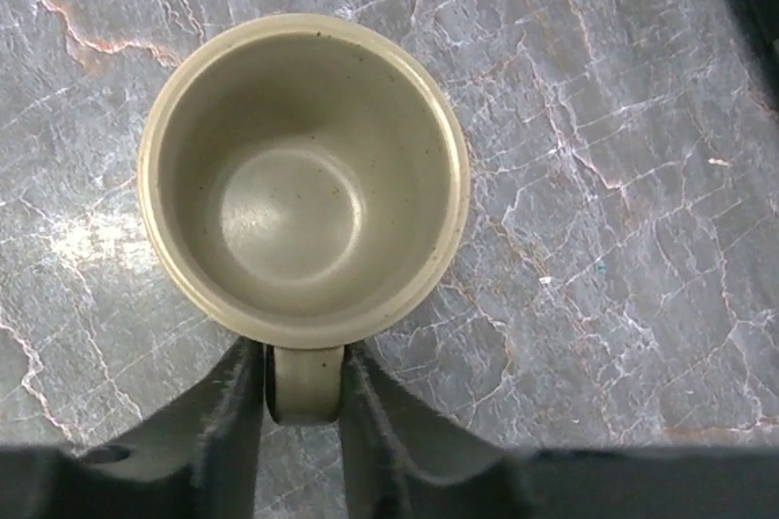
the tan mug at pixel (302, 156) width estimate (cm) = 6.3
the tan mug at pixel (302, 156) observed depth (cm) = 14.3
